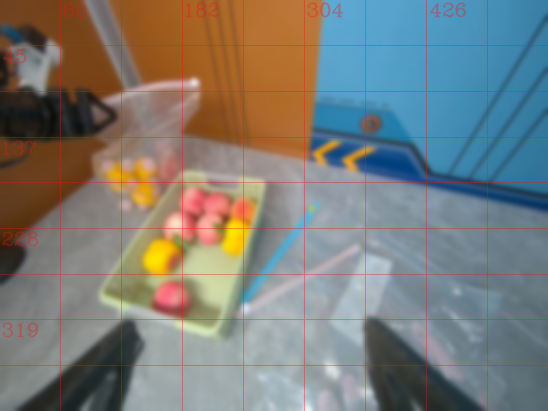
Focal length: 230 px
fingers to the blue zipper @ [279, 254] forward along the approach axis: 0.31 m
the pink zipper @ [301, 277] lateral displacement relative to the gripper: Right 0.09 m
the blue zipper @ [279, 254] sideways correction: Right 0.06 m
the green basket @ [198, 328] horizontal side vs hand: Left
